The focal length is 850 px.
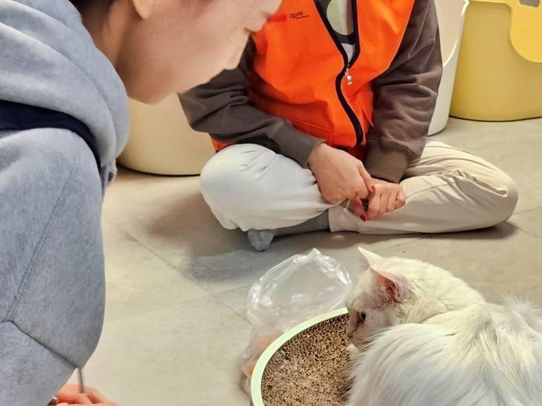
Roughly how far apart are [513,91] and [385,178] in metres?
1.02

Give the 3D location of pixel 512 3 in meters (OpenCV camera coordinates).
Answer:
(0.87, -0.72, 3.14)

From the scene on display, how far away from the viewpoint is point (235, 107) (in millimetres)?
1828

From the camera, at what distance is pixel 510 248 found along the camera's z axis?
6.06 feet

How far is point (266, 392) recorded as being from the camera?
1127 mm

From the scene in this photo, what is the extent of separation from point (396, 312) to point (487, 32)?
174 cm

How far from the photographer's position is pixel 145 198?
2148 millimetres

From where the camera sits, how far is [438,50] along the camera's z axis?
1.99 meters

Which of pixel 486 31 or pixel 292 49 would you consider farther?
pixel 486 31

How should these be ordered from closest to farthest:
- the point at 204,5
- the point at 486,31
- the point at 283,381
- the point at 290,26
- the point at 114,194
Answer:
the point at 204,5, the point at 283,381, the point at 290,26, the point at 114,194, the point at 486,31

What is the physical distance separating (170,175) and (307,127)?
1.90ft

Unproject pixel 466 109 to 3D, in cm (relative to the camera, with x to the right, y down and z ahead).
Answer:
(63, -30, 279)

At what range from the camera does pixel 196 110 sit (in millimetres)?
1848

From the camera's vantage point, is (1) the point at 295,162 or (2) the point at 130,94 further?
(1) the point at 295,162

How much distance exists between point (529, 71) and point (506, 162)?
0.46m

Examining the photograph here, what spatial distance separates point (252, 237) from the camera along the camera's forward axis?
184 cm

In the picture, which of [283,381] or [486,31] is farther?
[486,31]

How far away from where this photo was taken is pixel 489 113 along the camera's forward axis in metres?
2.76

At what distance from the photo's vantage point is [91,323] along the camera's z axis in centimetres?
63

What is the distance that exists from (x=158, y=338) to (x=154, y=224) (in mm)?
549

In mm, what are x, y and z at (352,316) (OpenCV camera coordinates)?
(112, 159, 1195)

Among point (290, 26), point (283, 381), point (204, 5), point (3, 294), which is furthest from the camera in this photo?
point (290, 26)

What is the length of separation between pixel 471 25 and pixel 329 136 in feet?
3.41
